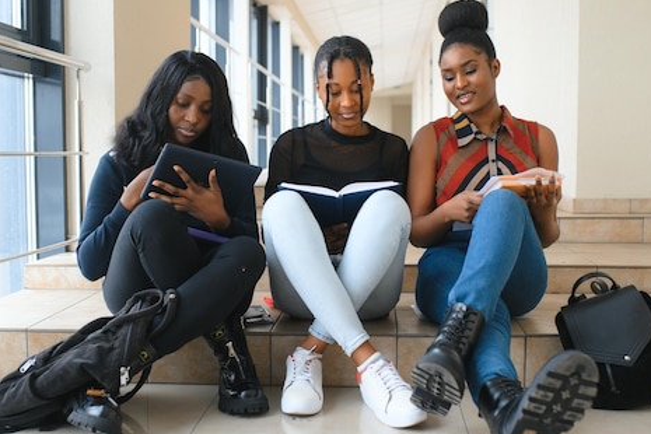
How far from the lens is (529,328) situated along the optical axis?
200 cm

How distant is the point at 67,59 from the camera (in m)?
2.64

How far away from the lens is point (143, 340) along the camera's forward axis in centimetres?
160

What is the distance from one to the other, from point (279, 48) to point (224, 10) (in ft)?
8.86

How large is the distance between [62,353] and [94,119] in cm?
148

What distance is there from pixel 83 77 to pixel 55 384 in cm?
168

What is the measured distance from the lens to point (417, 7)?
10.5 m

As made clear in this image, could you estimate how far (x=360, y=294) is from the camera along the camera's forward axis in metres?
1.80

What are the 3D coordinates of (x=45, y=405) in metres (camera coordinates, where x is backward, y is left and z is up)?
(-1.61, 0.64, -0.43)

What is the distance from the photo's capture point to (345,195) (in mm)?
1917

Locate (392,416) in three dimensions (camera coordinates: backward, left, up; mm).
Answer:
(-1650, -156, -463)

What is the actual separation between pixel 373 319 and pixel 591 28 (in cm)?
217

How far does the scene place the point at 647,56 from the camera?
134 inches

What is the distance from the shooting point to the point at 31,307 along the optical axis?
2.30 metres

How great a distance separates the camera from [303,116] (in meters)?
11.7

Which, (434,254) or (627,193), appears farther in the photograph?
(627,193)

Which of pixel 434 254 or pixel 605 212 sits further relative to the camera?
pixel 605 212

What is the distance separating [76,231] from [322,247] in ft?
5.09

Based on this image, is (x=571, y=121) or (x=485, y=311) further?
(x=571, y=121)

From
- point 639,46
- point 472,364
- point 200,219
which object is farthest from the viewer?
point 639,46

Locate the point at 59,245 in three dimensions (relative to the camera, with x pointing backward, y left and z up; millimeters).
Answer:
(-2606, 983, -106)

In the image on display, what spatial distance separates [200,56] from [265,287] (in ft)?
3.50

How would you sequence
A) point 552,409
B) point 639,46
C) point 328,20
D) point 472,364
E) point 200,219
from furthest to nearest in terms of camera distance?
point 328,20
point 639,46
point 200,219
point 472,364
point 552,409
